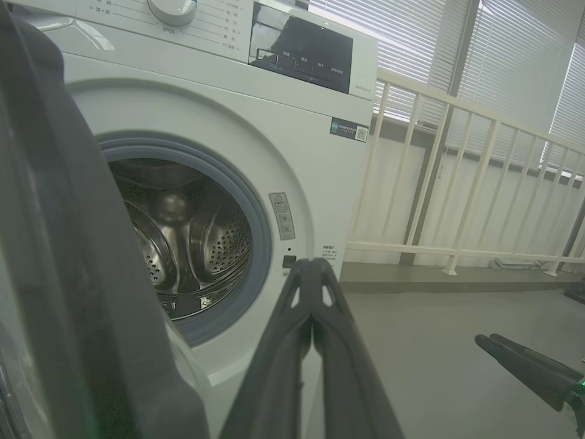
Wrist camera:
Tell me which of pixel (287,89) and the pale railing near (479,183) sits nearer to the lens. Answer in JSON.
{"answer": "pixel (287,89)"}

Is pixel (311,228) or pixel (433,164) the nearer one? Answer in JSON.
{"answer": "pixel (311,228)"}

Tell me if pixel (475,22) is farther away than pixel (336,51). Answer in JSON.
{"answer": true}

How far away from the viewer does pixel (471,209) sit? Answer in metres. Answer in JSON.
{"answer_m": 1.48}

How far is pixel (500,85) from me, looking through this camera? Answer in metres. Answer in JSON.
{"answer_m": 1.41}

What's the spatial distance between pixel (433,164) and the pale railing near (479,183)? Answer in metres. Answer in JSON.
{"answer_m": 0.27}

